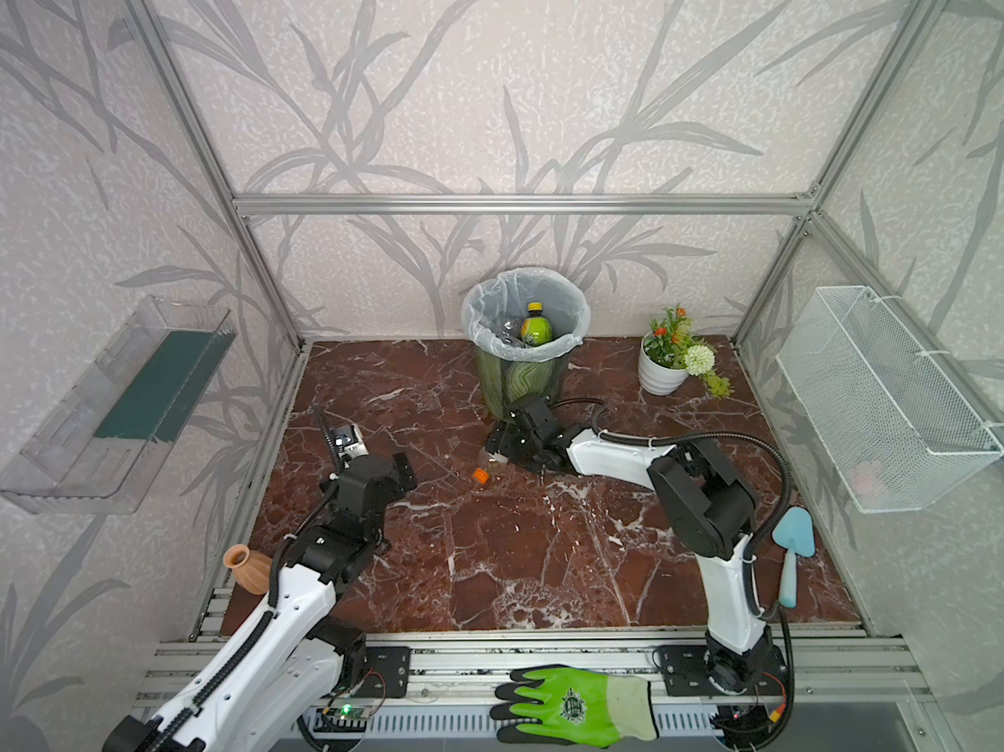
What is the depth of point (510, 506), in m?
0.936
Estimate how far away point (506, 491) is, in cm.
95.9
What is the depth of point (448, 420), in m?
1.074
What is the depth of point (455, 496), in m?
0.950
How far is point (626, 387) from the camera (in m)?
1.138
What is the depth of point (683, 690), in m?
0.734
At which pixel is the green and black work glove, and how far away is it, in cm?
(562, 704), 70.8 cm
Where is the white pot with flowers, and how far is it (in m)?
(671, 350), 1.029 m
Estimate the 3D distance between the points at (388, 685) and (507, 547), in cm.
29.2
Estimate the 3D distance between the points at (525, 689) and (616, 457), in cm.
39.7
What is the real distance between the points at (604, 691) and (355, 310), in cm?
98.0
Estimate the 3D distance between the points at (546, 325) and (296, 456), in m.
0.614
